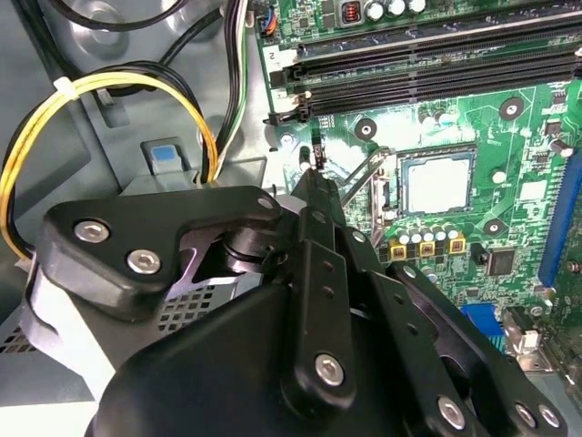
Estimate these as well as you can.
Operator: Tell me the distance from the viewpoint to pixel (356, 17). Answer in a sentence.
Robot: Pixel (356, 17) sits about 6 inches away.
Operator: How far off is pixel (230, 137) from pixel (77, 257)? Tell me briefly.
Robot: About 5 inches, straight-line.
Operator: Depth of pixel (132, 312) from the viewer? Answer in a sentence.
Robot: It's 3 inches away.
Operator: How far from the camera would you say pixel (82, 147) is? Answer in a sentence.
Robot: It's about 8 inches away.
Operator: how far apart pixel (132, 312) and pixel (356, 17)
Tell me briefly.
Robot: Straight line: 6 inches.
